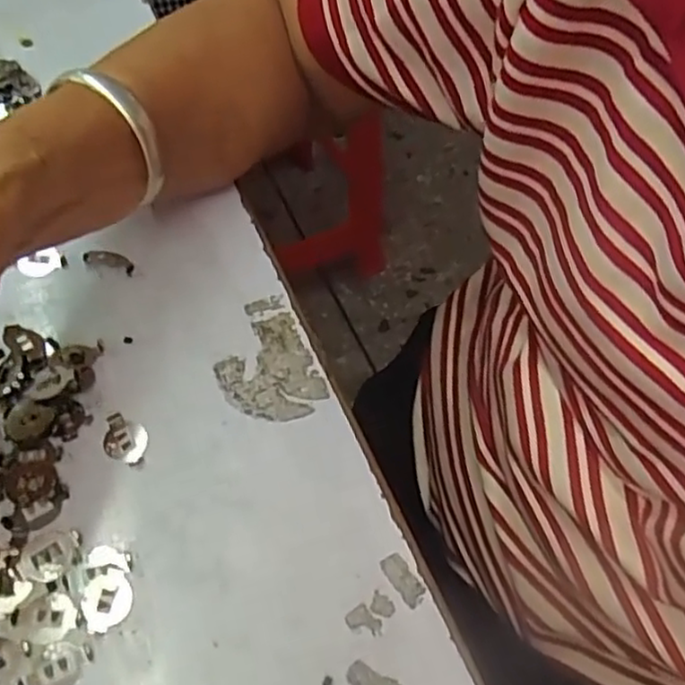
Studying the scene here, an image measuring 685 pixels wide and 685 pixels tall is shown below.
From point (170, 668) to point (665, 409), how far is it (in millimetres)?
193

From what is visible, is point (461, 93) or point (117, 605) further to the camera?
point (461, 93)

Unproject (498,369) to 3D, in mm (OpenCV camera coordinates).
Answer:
(83, 15, 365)

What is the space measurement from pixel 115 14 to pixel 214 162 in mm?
191

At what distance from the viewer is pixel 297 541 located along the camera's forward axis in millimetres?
250

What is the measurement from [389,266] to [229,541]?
3.646 feet

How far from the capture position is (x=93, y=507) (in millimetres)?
251

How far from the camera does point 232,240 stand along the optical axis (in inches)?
12.71

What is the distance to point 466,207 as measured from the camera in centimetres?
139.0

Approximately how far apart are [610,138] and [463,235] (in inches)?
45.00

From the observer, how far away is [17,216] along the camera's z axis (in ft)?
0.73

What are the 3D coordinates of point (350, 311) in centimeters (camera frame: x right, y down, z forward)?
(1.4, -5.7, 125.4)

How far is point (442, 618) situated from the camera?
0.788 feet

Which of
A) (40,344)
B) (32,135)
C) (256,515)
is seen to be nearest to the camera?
(32,135)

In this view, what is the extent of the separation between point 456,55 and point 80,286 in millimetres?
189

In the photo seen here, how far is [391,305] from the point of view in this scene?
49.78 inches

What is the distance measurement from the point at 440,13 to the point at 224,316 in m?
0.15

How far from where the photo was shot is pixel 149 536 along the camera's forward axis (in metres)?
0.25

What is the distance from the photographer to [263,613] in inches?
9.28

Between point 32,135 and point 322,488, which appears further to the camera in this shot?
point 322,488

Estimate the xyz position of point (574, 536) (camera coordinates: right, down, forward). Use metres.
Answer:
(0.108, 0.091, 0.321)

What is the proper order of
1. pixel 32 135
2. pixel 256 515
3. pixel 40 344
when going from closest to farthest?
1. pixel 32 135
2. pixel 256 515
3. pixel 40 344

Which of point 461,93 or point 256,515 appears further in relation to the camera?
point 461,93
